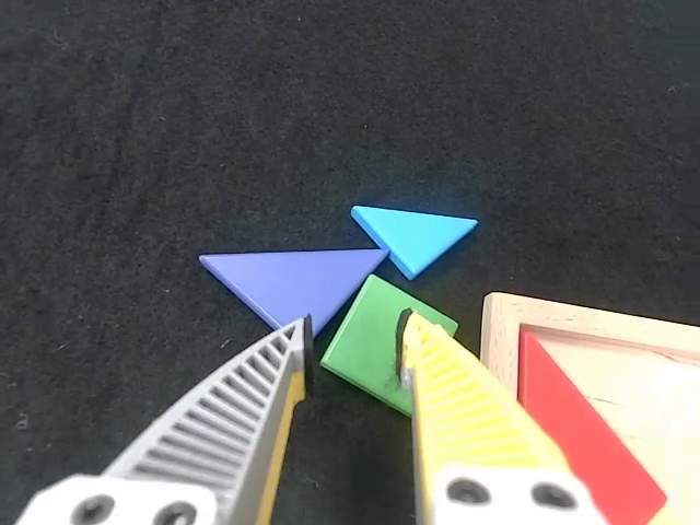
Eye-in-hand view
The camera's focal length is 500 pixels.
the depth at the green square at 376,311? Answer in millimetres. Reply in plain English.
About 167 millimeters from the camera.
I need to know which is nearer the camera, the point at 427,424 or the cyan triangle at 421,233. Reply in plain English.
The point at 427,424, by the look of it.
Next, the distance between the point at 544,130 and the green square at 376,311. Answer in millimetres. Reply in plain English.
About 112 millimeters.
